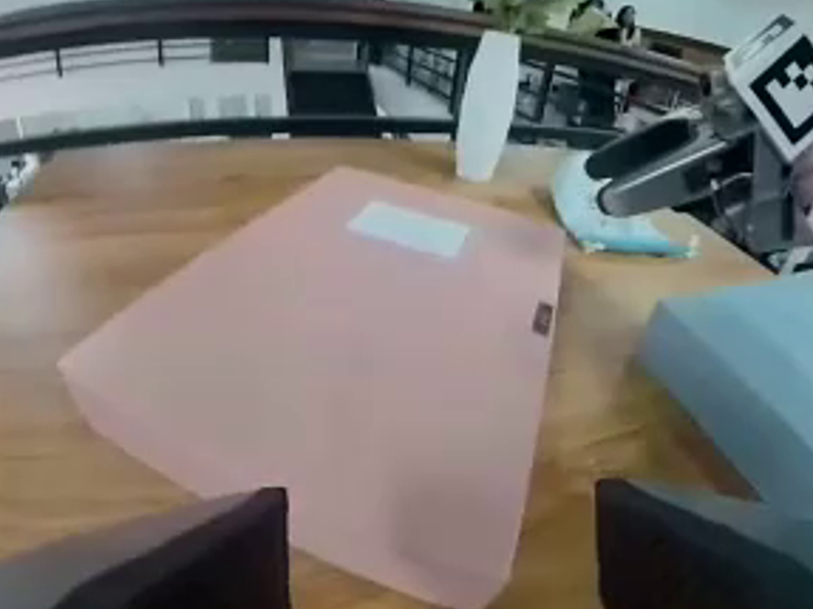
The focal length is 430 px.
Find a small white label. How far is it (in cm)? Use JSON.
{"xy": [389, 222], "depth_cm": 34.2}
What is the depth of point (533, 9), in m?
0.467
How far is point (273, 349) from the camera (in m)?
0.212
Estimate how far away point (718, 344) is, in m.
0.280
